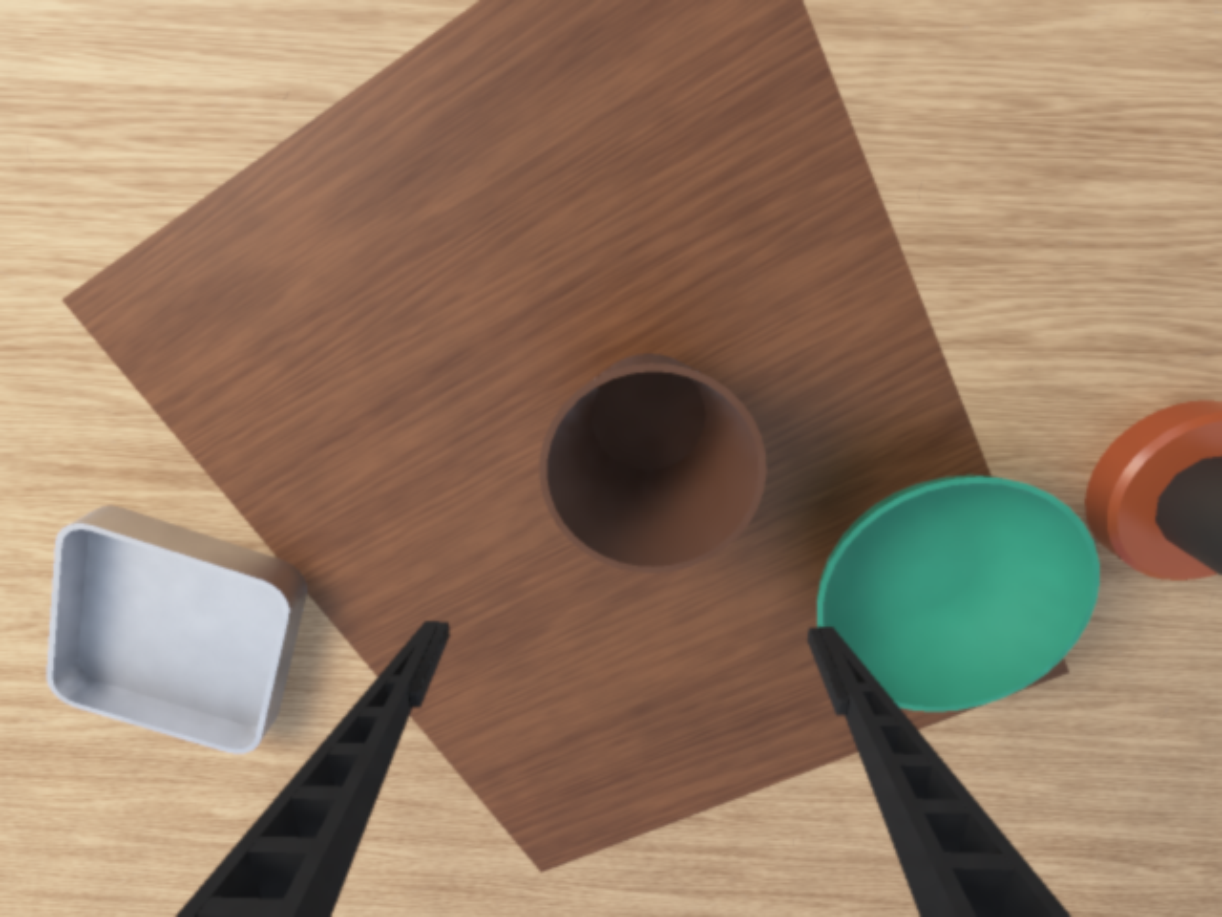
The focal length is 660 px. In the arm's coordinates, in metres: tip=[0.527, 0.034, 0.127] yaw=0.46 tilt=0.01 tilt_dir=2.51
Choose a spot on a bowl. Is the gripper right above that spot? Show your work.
Bowl: pixel (961, 589)
Going straight down, the gripper lands at: (631, 405)
Error right in the picture ~ 0.178 m
Error up in the picture ~ -0.102 m
Picture right, in the arm's axes = (cos(yaw), sin(yaw)) = (cos(0.46), sin(0.46)) = (0.896, 0.444)
Picture up, in the arm's axes = (-sin(yaw), cos(yaw)) = (-0.444, 0.896)
Move = error right * picture right + error up * picture up = 0.178 * (0.896, 0.444) + (-0.102) * (-0.444, 0.896) = (0.205, -0.012) m
Target = tip + move = (0.527, 0.034) + (0.205, -0.012) = (0.732, 0.022) m
Length of the move = sqrt(0.205**2 + (-0.012)**2) = 0.205 m
Lined up (within 0.02 m)? 0.205 >= 0.02, so no
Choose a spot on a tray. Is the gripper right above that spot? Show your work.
Tray: pixel (170, 629)
Going straight down, the gripper lands at: (631, 405)
Error right in the picture ~ -0.265 m
Error up in the picture ~ -0.139 m
Picture right, in the arm's axes = (cos(yaw), sin(yaw)) = (cos(0.46), sin(0.46)) = (0.896, 0.444)
Picture up, in the arm's axes = (-sin(yaw), cos(yaw)) = (-0.444, 0.896)
Move = error right * picture right + error up * picture up = -0.265 * (0.896, 0.444) + (-0.139) * (-0.444, 0.896) = (-0.176, -0.242) m
Target = tip + move = (0.527, 0.034) + (-0.176, -0.242) = (0.351, -0.208) m
Length of the move = sqrt((-0.176)**2 + (-0.242)**2) = 0.299 m
Lined up (within 0.02 m)? 0.299 >= 0.02, so no
